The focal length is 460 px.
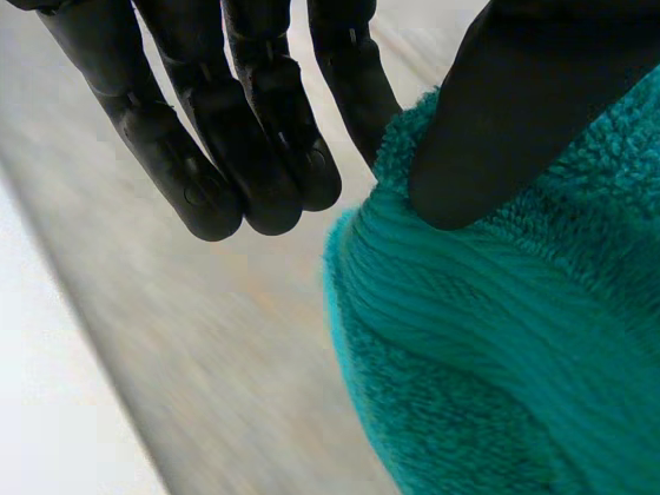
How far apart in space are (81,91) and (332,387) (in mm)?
554

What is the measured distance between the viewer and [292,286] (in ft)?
1.872

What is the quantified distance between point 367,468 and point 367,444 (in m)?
0.025

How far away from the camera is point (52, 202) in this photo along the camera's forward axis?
64.6 cm

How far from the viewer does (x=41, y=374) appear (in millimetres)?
589

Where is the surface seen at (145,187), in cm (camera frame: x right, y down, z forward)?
(-25.3, -8.2, 62.8)

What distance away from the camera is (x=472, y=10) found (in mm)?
554

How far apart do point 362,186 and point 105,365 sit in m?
0.399

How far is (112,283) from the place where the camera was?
611mm

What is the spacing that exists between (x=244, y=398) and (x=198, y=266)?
0.175 meters

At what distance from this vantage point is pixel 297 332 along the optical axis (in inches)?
22.04

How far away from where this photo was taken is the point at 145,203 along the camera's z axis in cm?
62.5

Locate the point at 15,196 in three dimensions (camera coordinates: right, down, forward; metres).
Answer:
(-0.454, -0.074, 0.655)

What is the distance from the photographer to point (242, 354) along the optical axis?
0.567 metres

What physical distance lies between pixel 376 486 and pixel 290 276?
256 millimetres

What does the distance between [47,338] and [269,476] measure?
338 mm

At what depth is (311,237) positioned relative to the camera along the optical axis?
57.9 centimetres

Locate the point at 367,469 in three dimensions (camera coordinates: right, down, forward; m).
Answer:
(0.041, 0.247, 0.517)
